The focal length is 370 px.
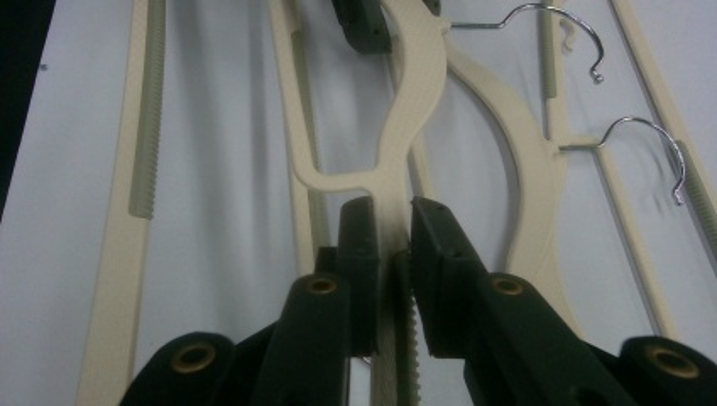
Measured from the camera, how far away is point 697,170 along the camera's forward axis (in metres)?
0.20

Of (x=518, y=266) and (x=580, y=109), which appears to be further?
(x=580, y=109)

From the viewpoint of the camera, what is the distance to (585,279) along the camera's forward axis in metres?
0.17

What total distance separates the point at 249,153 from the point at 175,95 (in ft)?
0.14

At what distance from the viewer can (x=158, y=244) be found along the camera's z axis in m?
0.14

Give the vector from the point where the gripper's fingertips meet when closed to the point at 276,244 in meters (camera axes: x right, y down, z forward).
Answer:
(-0.042, 0.008, 0.038)

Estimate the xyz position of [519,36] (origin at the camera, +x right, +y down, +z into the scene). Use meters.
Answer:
(0.098, -0.101, 0.218)

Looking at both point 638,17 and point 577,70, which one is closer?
point 577,70

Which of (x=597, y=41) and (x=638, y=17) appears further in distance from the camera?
(x=638, y=17)

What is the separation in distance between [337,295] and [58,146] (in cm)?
15.0

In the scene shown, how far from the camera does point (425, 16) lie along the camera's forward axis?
0.464 ft

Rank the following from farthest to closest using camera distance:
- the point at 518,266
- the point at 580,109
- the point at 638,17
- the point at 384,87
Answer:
the point at 638,17, the point at 580,109, the point at 384,87, the point at 518,266

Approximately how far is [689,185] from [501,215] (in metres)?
0.12

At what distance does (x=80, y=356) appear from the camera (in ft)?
0.39

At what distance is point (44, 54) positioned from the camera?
16.1 centimetres

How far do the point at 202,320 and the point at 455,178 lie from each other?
0.12 m

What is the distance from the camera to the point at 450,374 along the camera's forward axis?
0.447 ft

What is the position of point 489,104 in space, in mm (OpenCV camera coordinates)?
(70, -53, 192)

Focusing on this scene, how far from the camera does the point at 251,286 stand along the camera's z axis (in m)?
0.14

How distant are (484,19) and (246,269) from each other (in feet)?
0.64

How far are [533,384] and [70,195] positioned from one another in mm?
168

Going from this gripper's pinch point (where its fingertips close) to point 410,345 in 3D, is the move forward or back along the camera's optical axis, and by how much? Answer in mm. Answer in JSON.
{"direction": "back", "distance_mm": 26}

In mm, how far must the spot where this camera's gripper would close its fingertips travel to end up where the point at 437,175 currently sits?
72

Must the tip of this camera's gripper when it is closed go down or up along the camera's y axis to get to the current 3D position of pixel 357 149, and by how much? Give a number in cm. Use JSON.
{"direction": "up", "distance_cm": 3.4}

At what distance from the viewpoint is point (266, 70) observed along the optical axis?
17.8cm

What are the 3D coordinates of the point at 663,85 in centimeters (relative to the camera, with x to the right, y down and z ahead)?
(18.9, -7.3, 22.4)

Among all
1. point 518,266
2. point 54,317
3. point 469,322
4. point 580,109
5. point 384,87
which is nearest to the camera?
point 469,322
